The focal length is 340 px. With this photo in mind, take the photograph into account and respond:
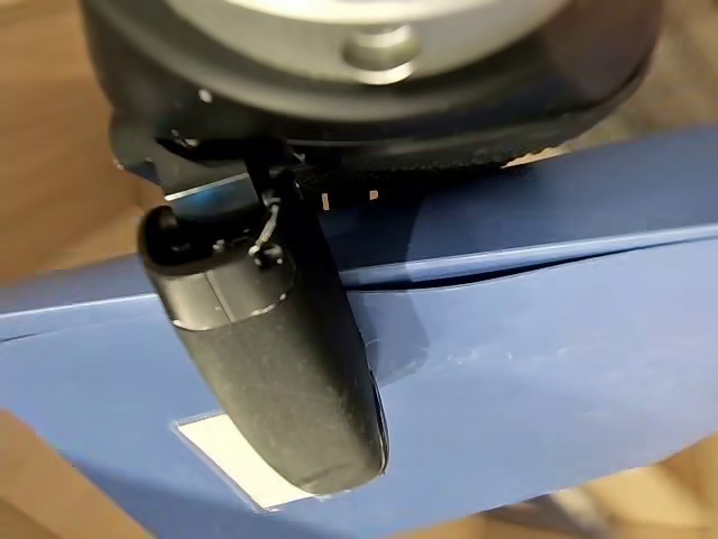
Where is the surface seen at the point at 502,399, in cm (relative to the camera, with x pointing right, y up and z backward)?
(5.2, -4.3, -12.3)

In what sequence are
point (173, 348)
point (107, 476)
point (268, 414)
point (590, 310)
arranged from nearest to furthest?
1. point (268, 414)
2. point (590, 310)
3. point (173, 348)
4. point (107, 476)

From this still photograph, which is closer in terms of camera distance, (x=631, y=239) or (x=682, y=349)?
(x=631, y=239)

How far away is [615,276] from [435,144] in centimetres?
5.6

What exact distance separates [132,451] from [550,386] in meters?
0.172

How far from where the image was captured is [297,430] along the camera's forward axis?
69mm

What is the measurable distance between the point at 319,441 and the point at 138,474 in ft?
0.460

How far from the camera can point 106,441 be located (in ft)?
0.474

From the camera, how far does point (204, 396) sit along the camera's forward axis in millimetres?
126

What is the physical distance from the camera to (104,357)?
113 mm

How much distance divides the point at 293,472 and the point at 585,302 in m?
0.080

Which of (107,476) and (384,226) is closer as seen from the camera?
(384,226)

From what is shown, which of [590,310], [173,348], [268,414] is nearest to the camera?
[268,414]

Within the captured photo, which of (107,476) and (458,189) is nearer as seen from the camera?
(458,189)

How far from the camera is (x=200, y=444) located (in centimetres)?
14.6

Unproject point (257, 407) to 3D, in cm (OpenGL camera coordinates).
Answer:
(-1.9, -2.4, -6.5)

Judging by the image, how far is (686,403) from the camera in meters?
0.133

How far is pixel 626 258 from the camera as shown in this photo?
0.245ft

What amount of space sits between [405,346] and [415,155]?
0.184 ft

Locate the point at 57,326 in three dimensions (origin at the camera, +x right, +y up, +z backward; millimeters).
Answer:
(-91, -14, -104)

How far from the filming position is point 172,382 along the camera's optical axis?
4.77 inches

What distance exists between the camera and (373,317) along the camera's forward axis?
89mm

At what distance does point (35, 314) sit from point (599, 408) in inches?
7.69
